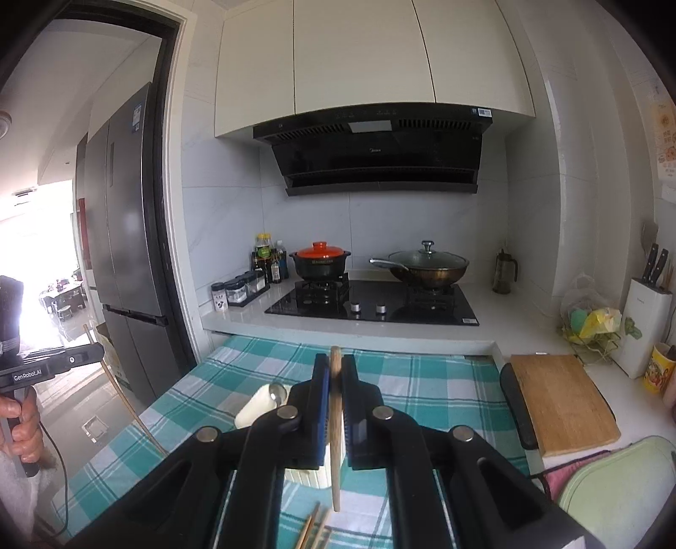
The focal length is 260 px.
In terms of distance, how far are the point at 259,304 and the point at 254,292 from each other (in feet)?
0.378

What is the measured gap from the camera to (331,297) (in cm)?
101.0

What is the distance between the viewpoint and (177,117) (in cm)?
64.9

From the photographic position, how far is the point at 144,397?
4.342 feet

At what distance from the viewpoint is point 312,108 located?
0.750 m

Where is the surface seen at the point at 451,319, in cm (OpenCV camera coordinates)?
(39.1, 8.9, 79.0)

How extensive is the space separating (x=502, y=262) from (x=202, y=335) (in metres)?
1.301

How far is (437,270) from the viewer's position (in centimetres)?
80.1

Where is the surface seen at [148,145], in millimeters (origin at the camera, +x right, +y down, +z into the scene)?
(-686, -546, 662)

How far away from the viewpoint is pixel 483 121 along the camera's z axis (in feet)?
2.039

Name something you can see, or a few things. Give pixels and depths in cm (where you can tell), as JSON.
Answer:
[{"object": "white holder", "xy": [257, 407]}, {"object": "metal spoon", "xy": [277, 392], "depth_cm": 44.3}]

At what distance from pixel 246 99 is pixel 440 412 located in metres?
1.233

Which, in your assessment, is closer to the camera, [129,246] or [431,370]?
[431,370]

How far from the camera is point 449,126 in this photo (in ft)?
2.427

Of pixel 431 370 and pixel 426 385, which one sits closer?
pixel 426 385

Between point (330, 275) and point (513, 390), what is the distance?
0.758m

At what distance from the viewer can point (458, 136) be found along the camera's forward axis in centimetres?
79.0

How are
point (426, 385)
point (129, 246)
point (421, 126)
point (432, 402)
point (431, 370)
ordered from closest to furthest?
point (432, 402)
point (426, 385)
point (431, 370)
point (421, 126)
point (129, 246)
